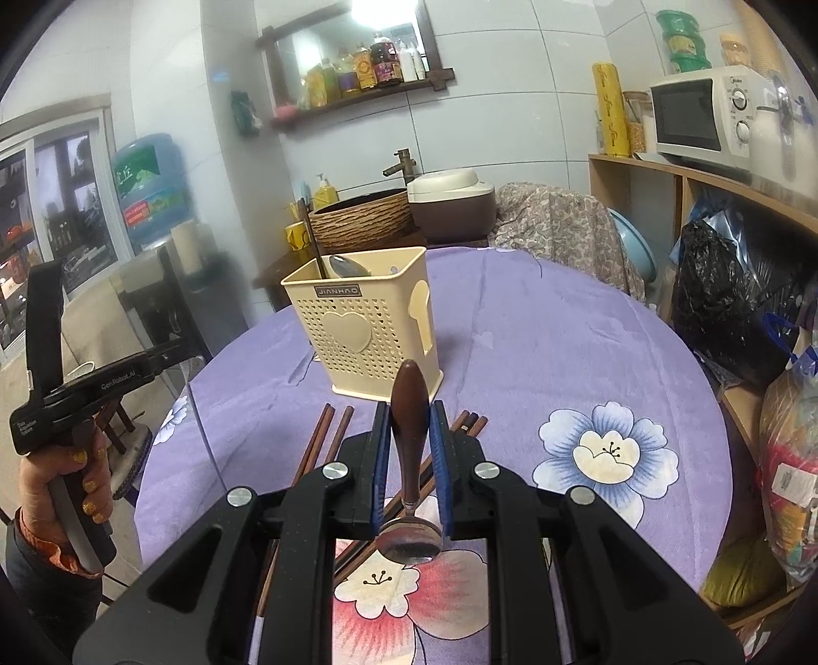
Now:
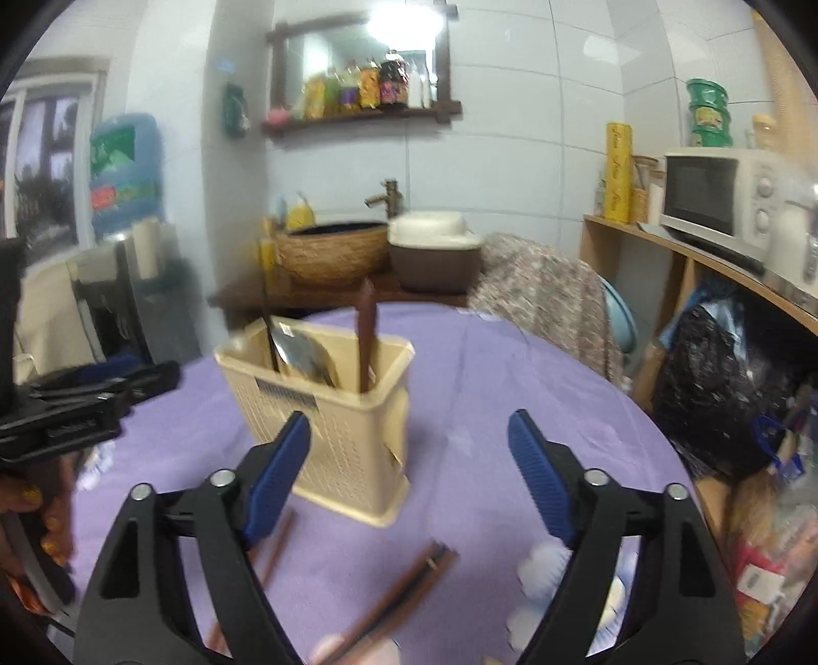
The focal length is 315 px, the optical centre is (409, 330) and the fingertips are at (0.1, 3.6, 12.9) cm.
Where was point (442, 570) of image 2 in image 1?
[474, 433]
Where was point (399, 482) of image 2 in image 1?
[435, 372]
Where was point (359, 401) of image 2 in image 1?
[387, 275]
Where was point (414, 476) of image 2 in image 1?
[447, 369]
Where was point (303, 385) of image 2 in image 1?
[349, 278]
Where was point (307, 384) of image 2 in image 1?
[351, 278]
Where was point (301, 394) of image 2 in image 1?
[348, 284]
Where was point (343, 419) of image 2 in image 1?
[378, 295]
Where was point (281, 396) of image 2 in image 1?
[334, 294]
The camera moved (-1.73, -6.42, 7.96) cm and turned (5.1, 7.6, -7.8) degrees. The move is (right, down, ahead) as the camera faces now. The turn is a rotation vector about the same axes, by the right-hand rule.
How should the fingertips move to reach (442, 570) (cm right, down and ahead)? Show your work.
Match in image 1: (474, 433)
Lens distortion: too large to triangulate
Depth by eye ≈ 19.5 cm
Right of the camera ≈ 2.6 cm
Down from the camera ≈ 19.0 cm
From the fingertips = (right, down, depth) − fingertips = (2.6, 19.0, 19.5) − (0.1, 3.6, 12.9) = (2.5, 15.4, 6.6) cm
Between the fingers? no
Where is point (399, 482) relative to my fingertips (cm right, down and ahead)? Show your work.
Match in image 1: (435, 372)
Lens distortion: too large to triangulate
Depth by eye ≈ 25.7 cm
Right of the camera ≈ -0.9 cm
Down from the camera ≈ 13.5 cm
From the fingertips = (right, down, depth) − fingertips = (-0.9, 13.5, 25.7) − (0.1, 3.6, 12.9) = (-1.0, 9.9, 12.8) cm
Between the fingers? no
